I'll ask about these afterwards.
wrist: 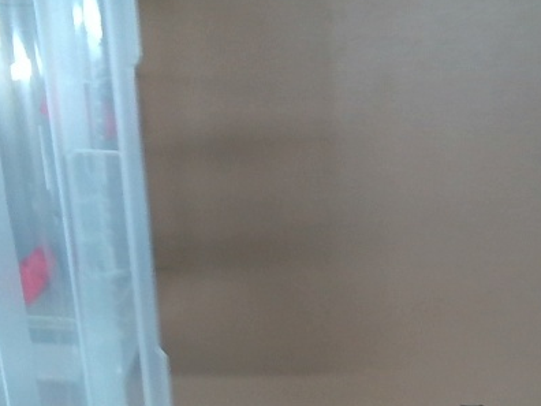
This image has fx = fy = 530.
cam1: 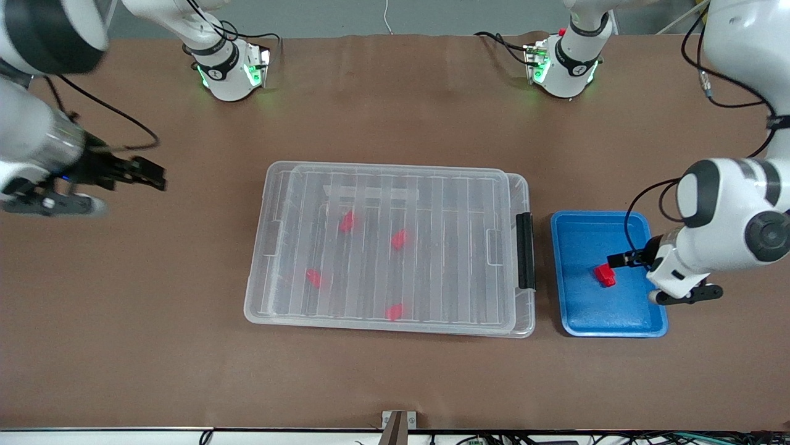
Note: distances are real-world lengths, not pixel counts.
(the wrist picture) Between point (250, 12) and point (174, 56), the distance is 8 centimeters.
